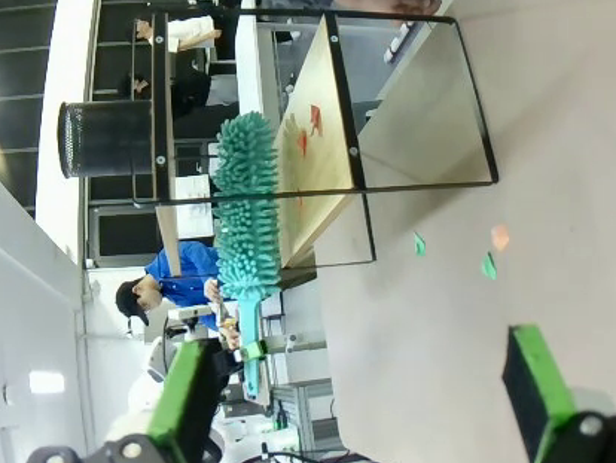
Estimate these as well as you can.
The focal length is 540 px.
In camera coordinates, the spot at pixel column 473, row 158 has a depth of 0.57 meters.
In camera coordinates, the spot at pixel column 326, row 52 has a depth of 0.56 meters.
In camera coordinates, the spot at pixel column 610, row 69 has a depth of 0.35 meters.
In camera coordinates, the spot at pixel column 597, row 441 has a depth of 0.09 meters.
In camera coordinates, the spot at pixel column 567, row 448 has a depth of 0.09 meters.
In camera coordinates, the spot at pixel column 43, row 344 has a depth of 4.18 meters.
